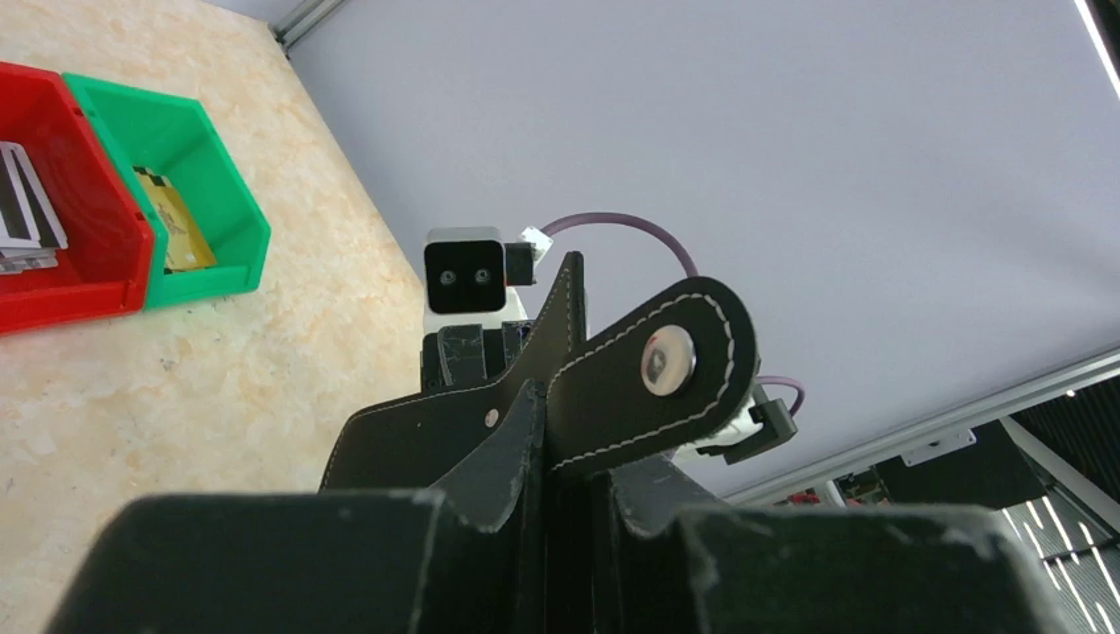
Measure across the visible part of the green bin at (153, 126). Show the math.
True size ≈ 18.4 cm
Edge pixels: (144, 90), (217, 295)
Apparent size = √((217 − 144)² + (295 − 90)²) = 218 px
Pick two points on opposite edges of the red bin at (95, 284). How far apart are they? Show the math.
True size ≈ 16.4 cm
Edge pixels: (76, 103), (76, 320)
Apparent size = 320 − 103 = 217 px
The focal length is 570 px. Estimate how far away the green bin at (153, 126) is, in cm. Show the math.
Distance = focal length × true size / apparent size = 570 × 18.4 / 218 = 48.1 cm
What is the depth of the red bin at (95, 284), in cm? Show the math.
Distance = focal length × true size / apparent size = 570 × 16.4 / 217 = 43.1 cm
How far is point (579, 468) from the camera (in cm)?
9.6
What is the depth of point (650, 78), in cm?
82.7
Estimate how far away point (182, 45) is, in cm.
67.5
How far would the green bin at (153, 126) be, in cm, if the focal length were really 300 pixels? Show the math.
Distance = focal length × true size / apparent size = 300 × 18.4 / 218 = 25.3 cm
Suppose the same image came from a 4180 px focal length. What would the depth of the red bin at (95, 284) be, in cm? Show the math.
Distance = focal length × true size / apparent size = 4180 × 16.4 / 217 = 315.9 cm
